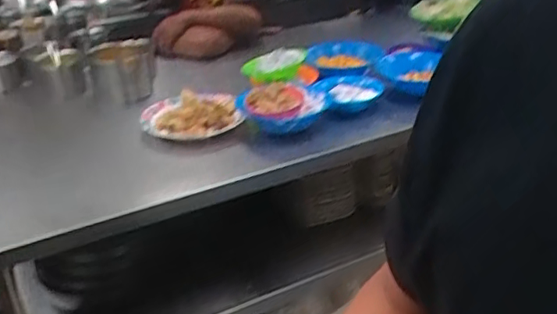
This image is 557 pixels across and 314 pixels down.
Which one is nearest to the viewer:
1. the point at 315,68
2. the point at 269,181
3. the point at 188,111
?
the point at 269,181

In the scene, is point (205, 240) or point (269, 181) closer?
point (269, 181)

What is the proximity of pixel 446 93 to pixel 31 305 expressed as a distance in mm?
1149

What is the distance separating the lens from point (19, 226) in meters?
1.032

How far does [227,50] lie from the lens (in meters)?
1.930

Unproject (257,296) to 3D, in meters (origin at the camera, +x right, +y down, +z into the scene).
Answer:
(-0.049, 0.318, 1.327)

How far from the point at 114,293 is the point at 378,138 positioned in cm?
68.7

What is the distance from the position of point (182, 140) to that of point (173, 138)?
0.023 metres

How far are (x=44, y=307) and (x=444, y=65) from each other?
114.3cm

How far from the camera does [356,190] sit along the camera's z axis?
1.505m

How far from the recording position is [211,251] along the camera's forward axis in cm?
138.9

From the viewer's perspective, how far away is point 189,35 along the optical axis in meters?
1.753

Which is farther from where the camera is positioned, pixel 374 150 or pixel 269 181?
pixel 374 150

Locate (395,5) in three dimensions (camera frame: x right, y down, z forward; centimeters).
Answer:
(45.0, -57.9, 222.5)

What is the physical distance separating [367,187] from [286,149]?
1.216 ft

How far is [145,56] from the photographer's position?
1.480 metres

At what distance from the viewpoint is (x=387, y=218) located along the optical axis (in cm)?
154.3

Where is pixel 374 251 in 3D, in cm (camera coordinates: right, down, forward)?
(24.5, 24.1, 147.5)

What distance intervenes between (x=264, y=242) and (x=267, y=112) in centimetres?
42.5

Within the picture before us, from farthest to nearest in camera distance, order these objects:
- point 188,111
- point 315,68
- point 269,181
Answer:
1. point 315,68
2. point 188,111
3. point 269,181

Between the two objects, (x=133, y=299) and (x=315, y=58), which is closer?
(x=133, y=299)

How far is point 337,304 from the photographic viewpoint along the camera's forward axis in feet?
5.092

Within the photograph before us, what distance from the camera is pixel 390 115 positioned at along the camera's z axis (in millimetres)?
1350
